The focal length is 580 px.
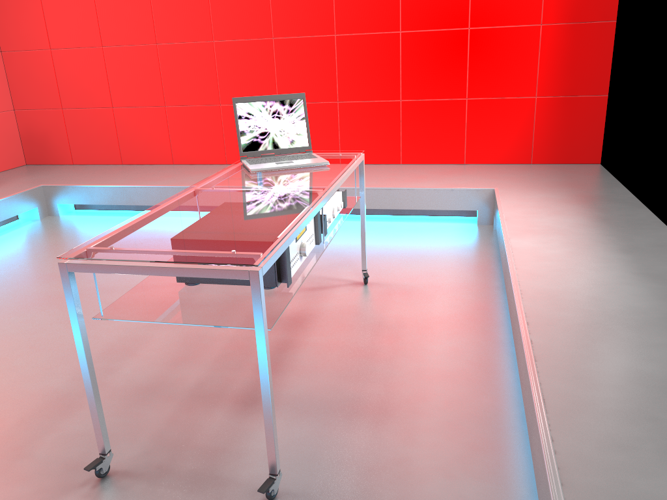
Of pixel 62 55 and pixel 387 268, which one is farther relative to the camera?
pixel 62 55

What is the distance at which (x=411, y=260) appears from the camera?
3292 mm

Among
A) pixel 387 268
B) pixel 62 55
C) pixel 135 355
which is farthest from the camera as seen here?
pixel 62 55

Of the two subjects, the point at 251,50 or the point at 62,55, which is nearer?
the point at 251,50

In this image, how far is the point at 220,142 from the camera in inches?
193

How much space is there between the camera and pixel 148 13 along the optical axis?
4.67m

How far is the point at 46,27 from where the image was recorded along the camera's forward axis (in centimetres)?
490

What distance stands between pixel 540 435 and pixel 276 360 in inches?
45.5

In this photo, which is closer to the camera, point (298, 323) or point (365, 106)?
point (298, 323)

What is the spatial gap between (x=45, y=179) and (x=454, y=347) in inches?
151

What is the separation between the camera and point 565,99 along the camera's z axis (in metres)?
4.23

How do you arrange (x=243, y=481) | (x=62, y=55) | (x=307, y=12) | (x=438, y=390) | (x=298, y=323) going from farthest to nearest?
(x=62, y=55), (x=307, y=12), (x=298, y=323), (x=438, y=390), (x=243, y=481)

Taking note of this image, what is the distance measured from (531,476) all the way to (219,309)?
3.29 feet

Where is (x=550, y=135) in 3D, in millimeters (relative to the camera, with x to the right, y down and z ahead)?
(1626, -863, 4336)

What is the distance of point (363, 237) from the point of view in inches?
115

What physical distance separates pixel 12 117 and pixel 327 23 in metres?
3.02

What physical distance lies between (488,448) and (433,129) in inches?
125

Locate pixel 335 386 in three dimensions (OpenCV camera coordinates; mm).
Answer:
(8, 499, 2112)

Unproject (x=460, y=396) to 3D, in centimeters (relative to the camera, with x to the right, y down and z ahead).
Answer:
(45, 51, 202)

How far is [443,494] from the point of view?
1585 mm

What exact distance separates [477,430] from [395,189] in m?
2.29

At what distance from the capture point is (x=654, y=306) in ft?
6.73

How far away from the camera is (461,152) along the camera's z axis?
4.52m
